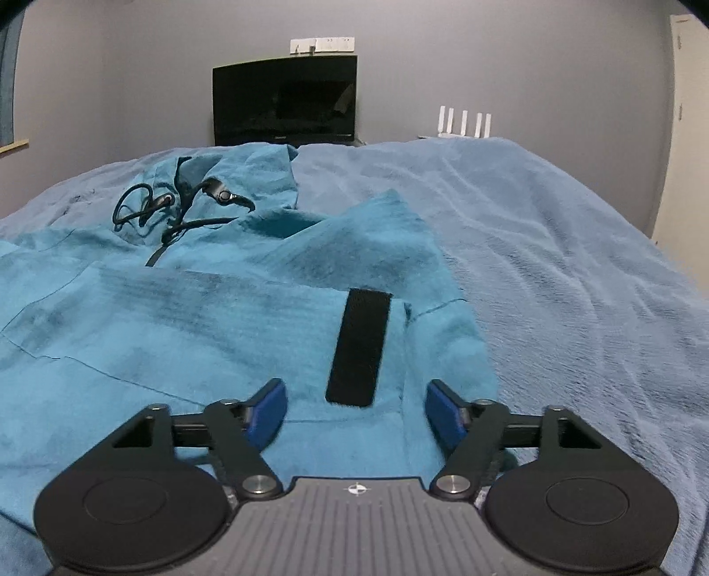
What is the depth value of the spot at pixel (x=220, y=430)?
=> 8.0 centimeters.
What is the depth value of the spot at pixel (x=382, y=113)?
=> 179.6 centimeters.
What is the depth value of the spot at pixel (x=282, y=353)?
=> 17.1 centimeters.
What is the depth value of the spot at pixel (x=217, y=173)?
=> 39.2 centimeters.
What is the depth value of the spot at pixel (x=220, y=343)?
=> 17.9 centimeters.
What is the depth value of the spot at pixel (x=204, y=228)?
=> 32.7 centimeters.
